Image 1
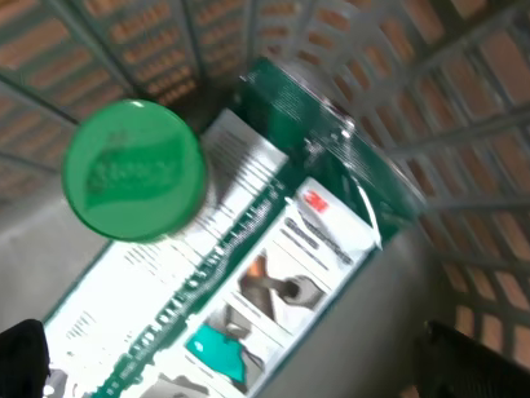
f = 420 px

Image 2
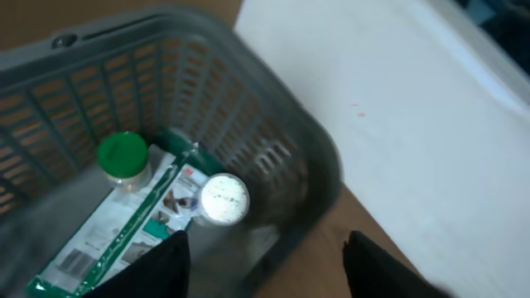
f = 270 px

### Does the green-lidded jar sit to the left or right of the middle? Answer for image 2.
Left

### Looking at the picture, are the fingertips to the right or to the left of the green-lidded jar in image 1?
Right

